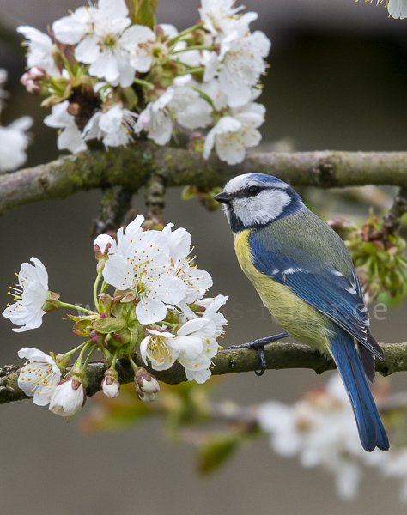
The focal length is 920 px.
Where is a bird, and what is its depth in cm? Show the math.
Location: (306, 287)
Edges: (245, 173), (386, 449)
Size in the image = √((386 - 245)² + (449 - 173)²) = 310 px
Real size ≈ 10.8 cm
Distance from the camera = focal length · real size / size in the image = 920 · 10.8 / 310 = 32.1 cm
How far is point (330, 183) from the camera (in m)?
0.34
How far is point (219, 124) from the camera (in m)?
0.31
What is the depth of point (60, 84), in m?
0.30
